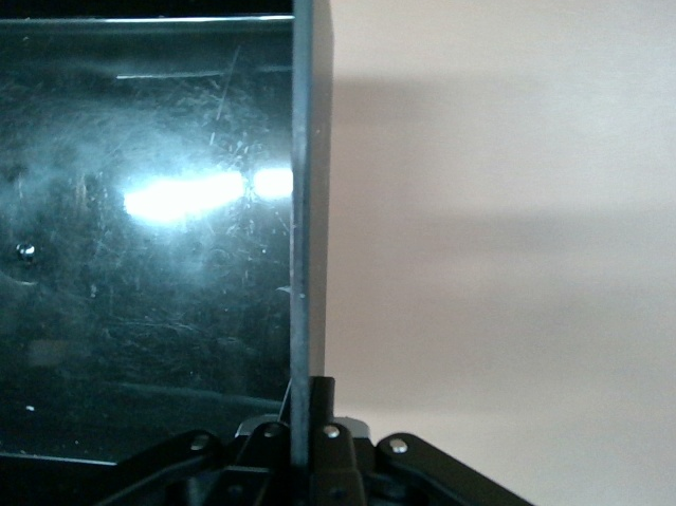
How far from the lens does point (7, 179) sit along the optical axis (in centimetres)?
21.2

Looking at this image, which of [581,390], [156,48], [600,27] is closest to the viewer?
[156,48]

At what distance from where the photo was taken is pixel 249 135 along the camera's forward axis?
0.198m

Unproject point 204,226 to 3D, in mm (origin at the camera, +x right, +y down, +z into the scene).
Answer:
(-67, -13, 206)

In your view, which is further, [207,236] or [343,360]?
[343,360]

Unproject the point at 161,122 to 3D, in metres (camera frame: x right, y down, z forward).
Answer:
(-0.087, -0.064, 0.201)

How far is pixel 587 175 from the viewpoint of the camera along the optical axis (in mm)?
300

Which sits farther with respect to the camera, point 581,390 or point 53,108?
point 581,390

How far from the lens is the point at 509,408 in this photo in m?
0.342

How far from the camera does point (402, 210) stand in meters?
0.314

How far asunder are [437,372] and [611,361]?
14.1 cm

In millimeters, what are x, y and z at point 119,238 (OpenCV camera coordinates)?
(-113, -8, 211)

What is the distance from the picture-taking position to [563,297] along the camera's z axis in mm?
320

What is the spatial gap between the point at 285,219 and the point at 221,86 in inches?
2.77

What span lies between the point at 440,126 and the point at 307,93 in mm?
223

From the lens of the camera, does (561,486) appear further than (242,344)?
Yes

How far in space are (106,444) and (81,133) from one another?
168 millimetres

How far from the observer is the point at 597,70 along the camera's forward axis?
0.285 meters

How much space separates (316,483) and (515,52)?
304mm

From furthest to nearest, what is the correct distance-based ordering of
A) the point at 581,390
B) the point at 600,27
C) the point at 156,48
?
the point at 581,390 → the point at 600,27 → the point at 156,48

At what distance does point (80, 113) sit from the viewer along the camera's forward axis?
0.667 ft

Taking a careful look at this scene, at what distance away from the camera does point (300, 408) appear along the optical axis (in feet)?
0.368

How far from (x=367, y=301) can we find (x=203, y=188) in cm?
17.1
